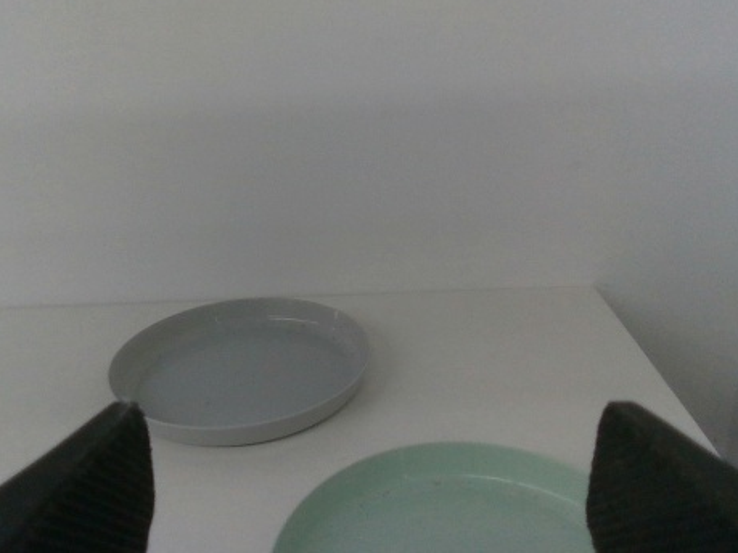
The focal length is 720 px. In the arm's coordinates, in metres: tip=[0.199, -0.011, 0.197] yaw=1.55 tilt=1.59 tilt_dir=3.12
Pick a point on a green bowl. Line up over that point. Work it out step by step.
Green bowl: at (444, 497)
Where the gripper would land: below the picture
Gap right in the picture ≈ 0.043 m
Gap up in the picture ≈ 0.233 m
Picture right, in the arm's axes = (cos(yaw), sin(yaw)) = (cos(1.55), sin(1.55)) = (0.021, 1.000)
Picture up, in the arm's axes = (-sin(yaw), cos(yaw)) = (-1.000, 0.021)
Move = gap right * picture right + gap up * picture up = 0.043 * (0.021, 1.000) + 0.233 * (-1.000, 0.021) = (-0.232, 0.048) m
Goal = tip + move = (0.199, -0.011) + (-0.232, 0.048) = (-0.033, 0.037) m
Distance to move = sqrt((-0.232)^2 + 0.048^2) = 0.237 m
Lined up to begin with (within 0.02 m)? 0.237 >= 0.02, so no
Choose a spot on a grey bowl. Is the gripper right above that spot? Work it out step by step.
Grey bowl: at (240, 368)
Where the gripper would land: below the picture
Gap right in the picture ≈ -0.087 m
Gap up in the picture ≈ 0.385 m
Picture right, in the arm's axes = (cos(yaw), sin(yaw)) = (cos(1.55), sin(1.55)) = (0.021, 1.000)
Picture up, in the arm's axes = (-sin(yaw), cos(yaw)) = (-1.000, 0.021)
Move = gap right * picture right + gap up * picture up = -0.087 * (0.021, 1.000) + 0.385 * (-1.000, 0.021) = (-0.387, -0.079) m
Goal = tip + move = (0.199, -0.011) + (-0.387, -0.079) = (-0.188, -0.090) m
Distance to move = sqrt((-0.387)^2 + (-0.079)^2) = 0.395 m
Lined up (within 0.02 m)? 0.395 >= 0.02, so no
